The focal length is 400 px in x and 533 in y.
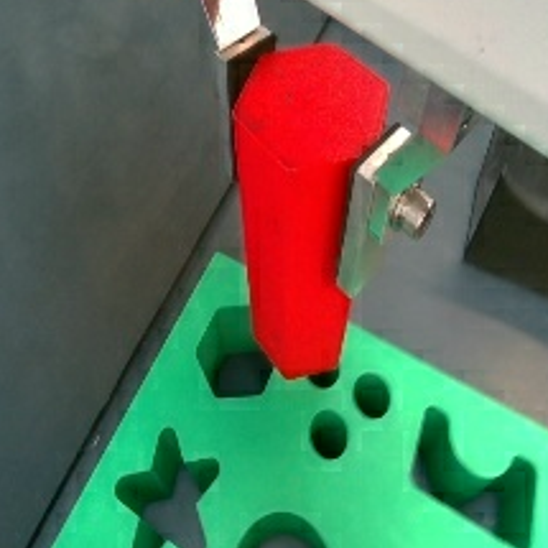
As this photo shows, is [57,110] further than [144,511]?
Yes

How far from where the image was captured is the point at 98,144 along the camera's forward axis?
292mm

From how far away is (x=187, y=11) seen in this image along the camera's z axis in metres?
0.353

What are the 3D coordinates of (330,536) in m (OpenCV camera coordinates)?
(0.029, 0.100, 0.199)

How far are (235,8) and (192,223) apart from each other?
225 millimetres

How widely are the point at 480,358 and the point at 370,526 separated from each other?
0.150 meters

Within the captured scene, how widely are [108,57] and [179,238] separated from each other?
11.5 cm

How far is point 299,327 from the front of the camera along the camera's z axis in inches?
6.26

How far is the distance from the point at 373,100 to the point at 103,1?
26.7 cm

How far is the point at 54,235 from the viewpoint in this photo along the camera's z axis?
267mm

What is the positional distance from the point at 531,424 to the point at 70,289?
0.295 meters

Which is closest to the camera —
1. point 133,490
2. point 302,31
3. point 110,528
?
point 110,528

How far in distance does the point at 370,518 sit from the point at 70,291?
219 mm

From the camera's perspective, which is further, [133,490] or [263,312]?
[133,490]

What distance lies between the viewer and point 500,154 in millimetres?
359

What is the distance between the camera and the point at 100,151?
29.2cm

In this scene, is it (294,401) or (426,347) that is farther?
(426,347)

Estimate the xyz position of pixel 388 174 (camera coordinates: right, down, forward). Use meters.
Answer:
(0.029, -0.019, 0.101)

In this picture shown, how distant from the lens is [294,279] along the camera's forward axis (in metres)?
0.141

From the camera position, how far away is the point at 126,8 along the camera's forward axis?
31.5cm

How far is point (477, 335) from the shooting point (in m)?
0.305

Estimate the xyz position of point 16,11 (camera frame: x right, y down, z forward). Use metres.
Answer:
(-0.169, -0.130, 0.264)

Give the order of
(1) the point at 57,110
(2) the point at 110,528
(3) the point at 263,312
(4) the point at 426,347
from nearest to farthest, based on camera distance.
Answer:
(3) the point at 263,312 < (2) the point at 110,528 < (1) the point at 57,110 < (4) the point at 426,347
